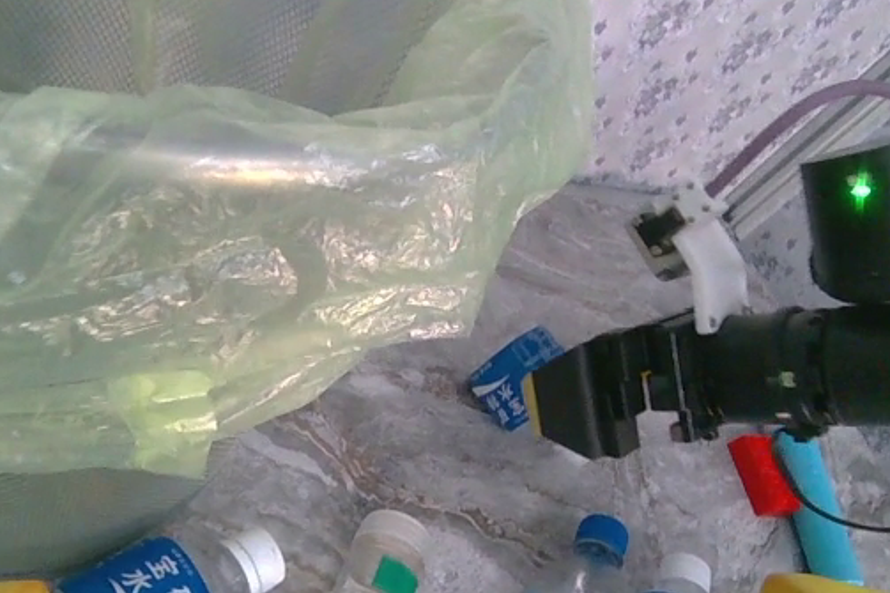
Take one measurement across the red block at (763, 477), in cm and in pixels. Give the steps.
Real size: about 6.9 cm
Endpoints: (744, 435), (782, 517)
Size in pixels = sqrt((782 - 744)^2 + (517 - 435)^2) = 90 px
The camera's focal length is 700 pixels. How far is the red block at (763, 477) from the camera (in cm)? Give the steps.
Depth = focal length * real size / size in pixels = 700 * 6.9 / 90 = 53.7 cm
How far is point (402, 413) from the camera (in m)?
0.450
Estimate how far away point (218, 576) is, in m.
0.308
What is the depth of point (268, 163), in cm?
9.1
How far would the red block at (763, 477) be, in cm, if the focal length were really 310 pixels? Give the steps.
Depth = focal length * real size / size in pixels = 310 * 6.9 / 90 = 23.8 cm
